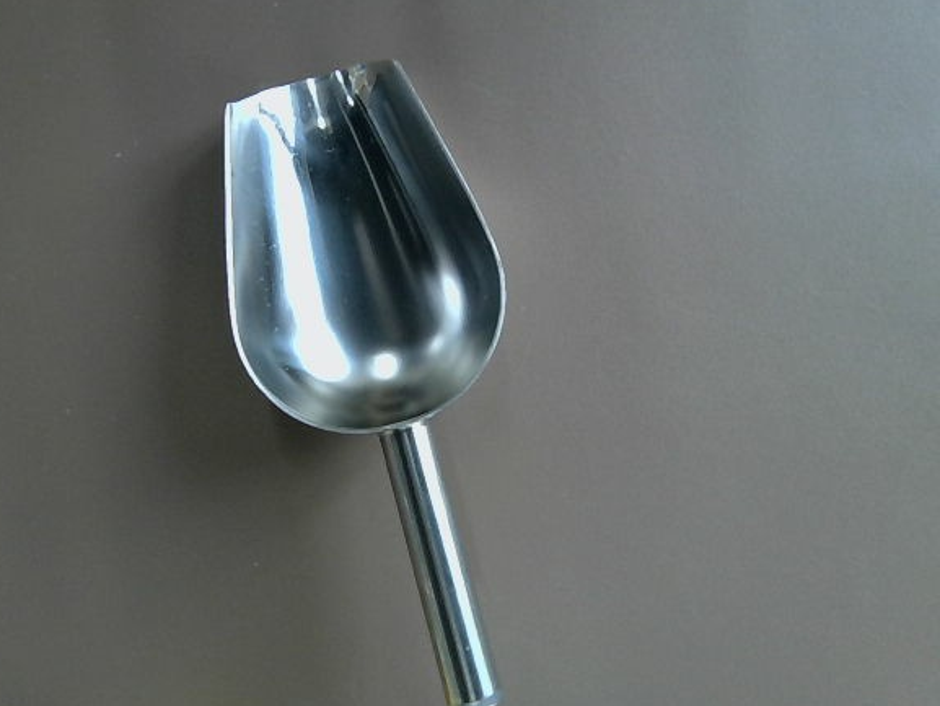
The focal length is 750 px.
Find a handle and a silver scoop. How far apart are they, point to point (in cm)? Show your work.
Handle: at (448, 605), depth ≈ 24.9 cm
Silver scoop: at (365, 286), depth ≈ 28.4 cm
Offset across the image ≈ 11.1 cm
Depth offset = 28.4 − 24.9 = 3.5 cm
Distance = √(offset across the image² + depth offset²) = √(11.1² + 3.5²) = 11.6 cm
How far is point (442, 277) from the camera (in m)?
0.278
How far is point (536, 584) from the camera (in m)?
0.299
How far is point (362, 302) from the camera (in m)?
0.283
